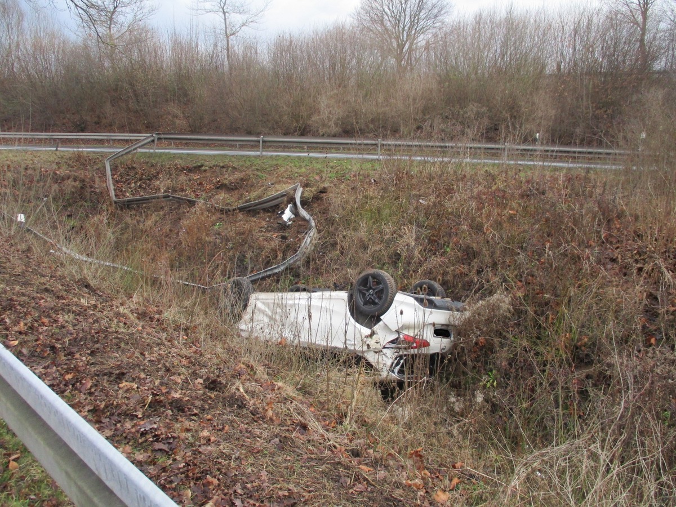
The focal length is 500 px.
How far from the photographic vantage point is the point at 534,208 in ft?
32.2

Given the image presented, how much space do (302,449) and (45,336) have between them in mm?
2325

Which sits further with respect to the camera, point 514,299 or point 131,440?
point 514,299

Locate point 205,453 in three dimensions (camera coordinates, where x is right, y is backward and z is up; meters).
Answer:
(-0.84, -3.19, -1.27)

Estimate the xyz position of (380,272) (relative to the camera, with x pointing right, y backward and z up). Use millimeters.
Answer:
(583, -6910, -266)

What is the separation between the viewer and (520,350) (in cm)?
698

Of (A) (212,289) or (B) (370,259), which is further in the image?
(B) (370,259)

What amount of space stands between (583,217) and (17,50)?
2692 centimetres

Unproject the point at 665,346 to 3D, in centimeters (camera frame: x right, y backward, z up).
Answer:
(422, -651, -120)

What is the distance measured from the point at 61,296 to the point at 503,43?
68.6ft

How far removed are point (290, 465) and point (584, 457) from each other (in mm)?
2676

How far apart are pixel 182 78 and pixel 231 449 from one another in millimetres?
24064

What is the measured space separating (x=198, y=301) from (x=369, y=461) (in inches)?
179

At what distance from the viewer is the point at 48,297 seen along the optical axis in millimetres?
5191

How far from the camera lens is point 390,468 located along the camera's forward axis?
150 inches

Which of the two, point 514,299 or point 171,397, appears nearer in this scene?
point 171,397

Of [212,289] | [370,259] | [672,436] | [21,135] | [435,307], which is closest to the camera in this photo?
[672,436]

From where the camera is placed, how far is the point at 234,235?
478 inches

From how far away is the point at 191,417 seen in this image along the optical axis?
3.67 metres

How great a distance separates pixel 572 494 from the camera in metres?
4.20

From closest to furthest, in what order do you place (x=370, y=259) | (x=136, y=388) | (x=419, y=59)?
(x=136, y=388) → (x=370, y=259) → (x=419, y=59)

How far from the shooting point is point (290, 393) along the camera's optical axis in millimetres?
4820

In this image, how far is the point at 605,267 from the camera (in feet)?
25.8
